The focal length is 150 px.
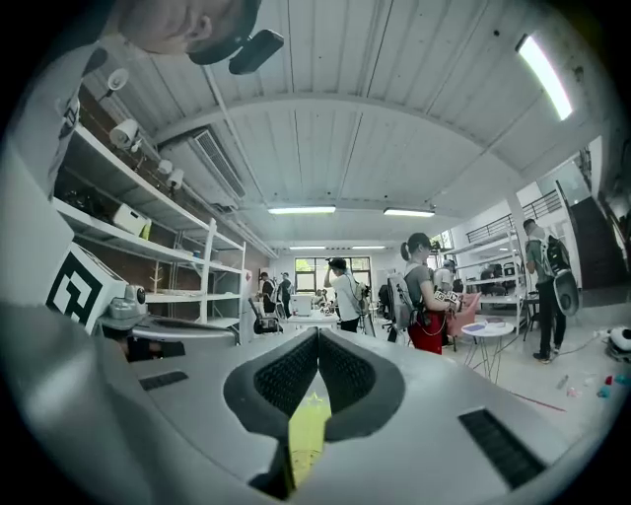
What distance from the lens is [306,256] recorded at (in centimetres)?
521.4

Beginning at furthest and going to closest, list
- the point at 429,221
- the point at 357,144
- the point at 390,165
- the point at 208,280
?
the point at 429,221, the point at 208,280, the point at 390,165, the point at 357,144

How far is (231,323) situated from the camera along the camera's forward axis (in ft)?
7.125

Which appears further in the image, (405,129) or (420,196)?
(420,196)

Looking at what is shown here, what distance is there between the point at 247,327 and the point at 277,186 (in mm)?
2847

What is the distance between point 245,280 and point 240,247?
71.1 centimetres

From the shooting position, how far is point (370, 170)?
2178 mm

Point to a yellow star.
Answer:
(314,400)

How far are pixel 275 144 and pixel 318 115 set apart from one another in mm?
687

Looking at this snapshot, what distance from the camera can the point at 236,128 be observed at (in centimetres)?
137.6

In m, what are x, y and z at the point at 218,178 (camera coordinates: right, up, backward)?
(-1.481, 1.159, -1.872)

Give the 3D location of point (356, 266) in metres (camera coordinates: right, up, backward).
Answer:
(1.482, -0.440, -5.540)

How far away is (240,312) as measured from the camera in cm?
250.2

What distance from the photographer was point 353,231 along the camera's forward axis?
14.754 feet

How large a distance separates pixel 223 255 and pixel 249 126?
224.9cm

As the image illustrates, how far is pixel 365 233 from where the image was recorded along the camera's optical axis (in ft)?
15.217

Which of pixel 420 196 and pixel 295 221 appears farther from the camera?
pixel 295 221

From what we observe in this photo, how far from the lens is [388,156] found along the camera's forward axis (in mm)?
1862
